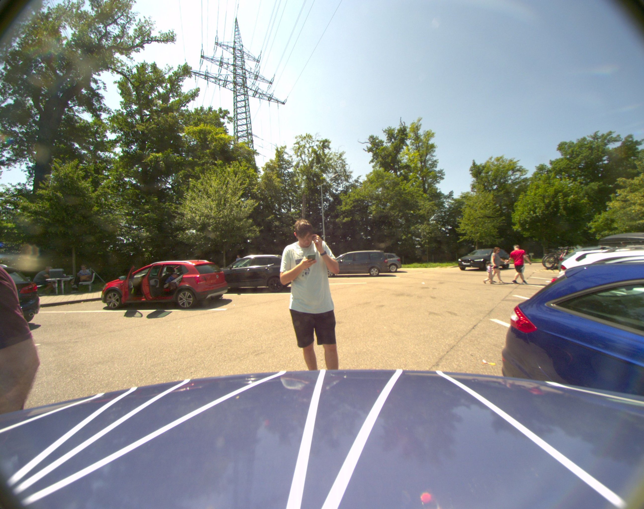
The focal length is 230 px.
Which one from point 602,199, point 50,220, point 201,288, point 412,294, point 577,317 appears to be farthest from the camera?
point 602,199

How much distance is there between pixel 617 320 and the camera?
1293mm

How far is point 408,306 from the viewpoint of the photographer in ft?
23.0

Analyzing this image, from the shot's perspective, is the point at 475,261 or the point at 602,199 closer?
the point at 475,261

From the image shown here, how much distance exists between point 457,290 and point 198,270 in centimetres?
986

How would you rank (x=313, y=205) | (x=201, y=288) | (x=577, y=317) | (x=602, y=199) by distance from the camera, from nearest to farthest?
(x=577, y=317) → (x=201, y=288) → (x=313, y=205) → (x=602, y=199)

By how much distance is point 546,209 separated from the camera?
23878mm

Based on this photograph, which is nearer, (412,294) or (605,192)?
(412,294)

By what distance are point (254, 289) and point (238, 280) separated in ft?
2.61

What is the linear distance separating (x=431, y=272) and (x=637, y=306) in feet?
57.6

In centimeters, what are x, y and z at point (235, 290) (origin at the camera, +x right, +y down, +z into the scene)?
(-374, 140, 958)

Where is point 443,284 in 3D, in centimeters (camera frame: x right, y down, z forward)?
(587, 137, 1107)

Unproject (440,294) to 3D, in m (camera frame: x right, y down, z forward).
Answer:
(4.47, 1.42, 8.63)

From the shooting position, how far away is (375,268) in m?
14.9

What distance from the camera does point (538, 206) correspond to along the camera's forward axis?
81.1 ft

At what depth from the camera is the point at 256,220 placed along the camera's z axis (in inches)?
942

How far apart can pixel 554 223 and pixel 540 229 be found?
201 centimetres

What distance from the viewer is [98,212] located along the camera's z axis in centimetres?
1227

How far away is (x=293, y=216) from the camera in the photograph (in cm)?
2425

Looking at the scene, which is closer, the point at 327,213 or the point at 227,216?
the point at 227,216

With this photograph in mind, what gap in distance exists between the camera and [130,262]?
63.1 feet

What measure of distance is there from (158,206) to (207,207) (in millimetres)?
7229

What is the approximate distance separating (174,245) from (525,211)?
120 feet
